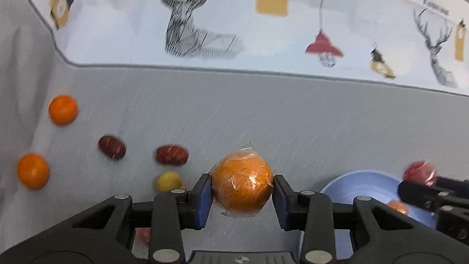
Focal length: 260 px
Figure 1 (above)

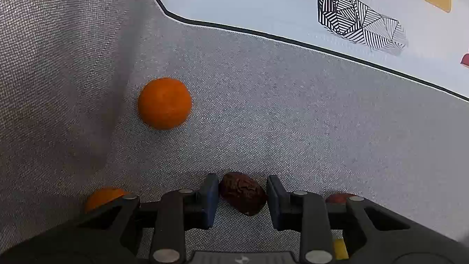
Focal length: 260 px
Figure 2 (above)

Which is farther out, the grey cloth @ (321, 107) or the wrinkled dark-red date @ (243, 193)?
grey cloth
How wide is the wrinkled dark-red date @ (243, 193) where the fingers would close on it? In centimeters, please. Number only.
2.1
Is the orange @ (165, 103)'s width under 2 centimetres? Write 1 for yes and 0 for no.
0
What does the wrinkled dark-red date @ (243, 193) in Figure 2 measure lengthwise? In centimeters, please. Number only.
3.0
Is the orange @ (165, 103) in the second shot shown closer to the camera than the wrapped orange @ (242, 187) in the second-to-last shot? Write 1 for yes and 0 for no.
0
